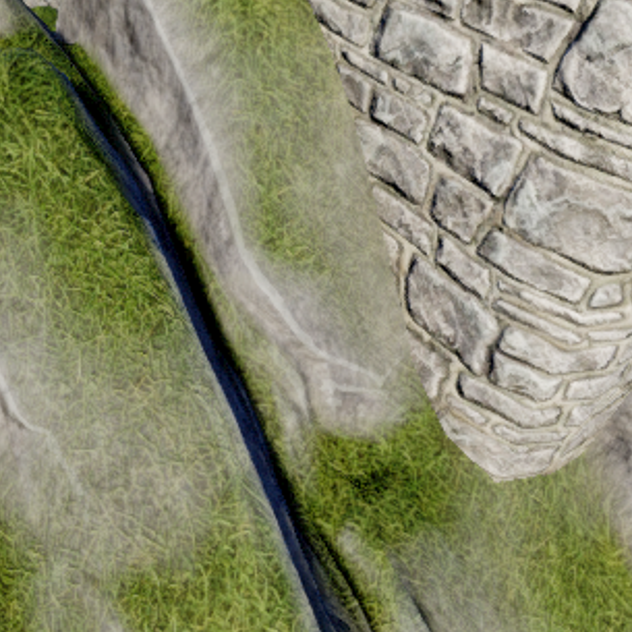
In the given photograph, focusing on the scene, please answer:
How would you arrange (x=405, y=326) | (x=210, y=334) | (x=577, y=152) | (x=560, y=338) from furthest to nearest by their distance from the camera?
1. (x=405, y=326)
2. (x=210, y=334)
3. (x=560, y=338)
4. (x=577, y=152)

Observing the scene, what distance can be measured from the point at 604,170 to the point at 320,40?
2329mm

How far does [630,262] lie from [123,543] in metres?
3.27

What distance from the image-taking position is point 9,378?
12.2 ft

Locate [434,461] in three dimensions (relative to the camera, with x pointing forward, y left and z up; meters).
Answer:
(5.51, -0.86, -1.05)

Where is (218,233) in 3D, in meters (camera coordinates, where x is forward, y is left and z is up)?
(4.97, 0.76, 0.65)

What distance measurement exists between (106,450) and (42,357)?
0.64m

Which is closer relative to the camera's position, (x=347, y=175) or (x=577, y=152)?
(x=577, y=152)

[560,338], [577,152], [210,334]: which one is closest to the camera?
[577,152]

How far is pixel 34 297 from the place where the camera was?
372 cm

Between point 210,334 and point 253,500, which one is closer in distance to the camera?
point 253,500

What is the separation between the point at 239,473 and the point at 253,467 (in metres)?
0.12

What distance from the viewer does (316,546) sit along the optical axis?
494cm

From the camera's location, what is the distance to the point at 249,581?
3795 mm

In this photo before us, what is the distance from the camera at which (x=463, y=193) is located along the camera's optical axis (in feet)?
14.6

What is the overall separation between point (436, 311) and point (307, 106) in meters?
1.81

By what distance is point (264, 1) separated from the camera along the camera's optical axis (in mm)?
4824

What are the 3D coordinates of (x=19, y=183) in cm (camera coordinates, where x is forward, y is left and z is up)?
(372, 178, 80)

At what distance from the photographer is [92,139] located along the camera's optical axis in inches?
160

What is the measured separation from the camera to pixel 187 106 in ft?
16.1

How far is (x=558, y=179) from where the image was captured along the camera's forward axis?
3.86m

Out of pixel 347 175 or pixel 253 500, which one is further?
pixel 347 175

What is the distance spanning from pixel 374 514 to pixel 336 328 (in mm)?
1315
